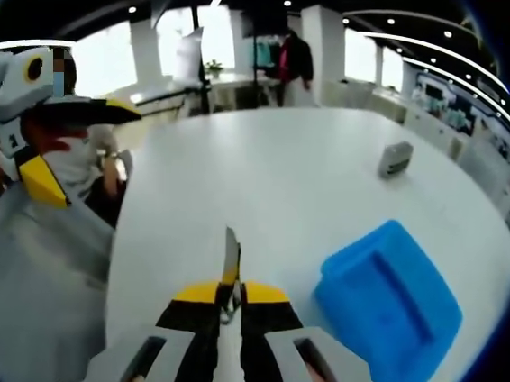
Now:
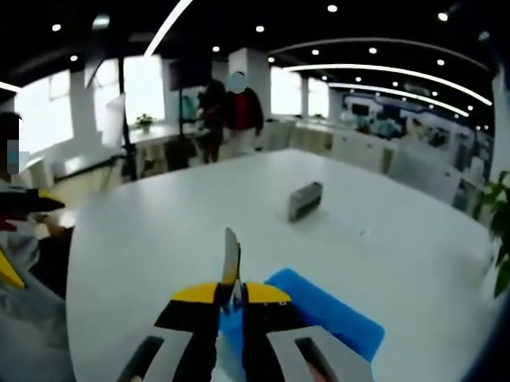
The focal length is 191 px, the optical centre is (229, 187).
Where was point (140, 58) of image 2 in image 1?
[206, 7]
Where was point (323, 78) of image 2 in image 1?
[398, 51]
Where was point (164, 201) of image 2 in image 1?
[243, 134]
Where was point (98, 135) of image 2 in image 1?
[165, 79]
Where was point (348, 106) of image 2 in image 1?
[422, 85]
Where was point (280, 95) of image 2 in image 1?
[354, 58]
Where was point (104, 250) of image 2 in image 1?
[170, 177]
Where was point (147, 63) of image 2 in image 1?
[214, 12]
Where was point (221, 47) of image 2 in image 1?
[292, 2]
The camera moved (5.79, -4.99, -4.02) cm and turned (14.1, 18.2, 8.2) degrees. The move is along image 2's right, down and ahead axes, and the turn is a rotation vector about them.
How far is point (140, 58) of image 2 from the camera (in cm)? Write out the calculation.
Same point in image 1: (206, 7)
Lens distortion: too large to triangulate
Depth by eye ≈ 296.7 cm
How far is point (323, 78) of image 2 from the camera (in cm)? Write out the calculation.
Same point in image 1: (398, 51)
Lens distortion: too large to triangulate
Depth by eye ≈ 492.3 cm
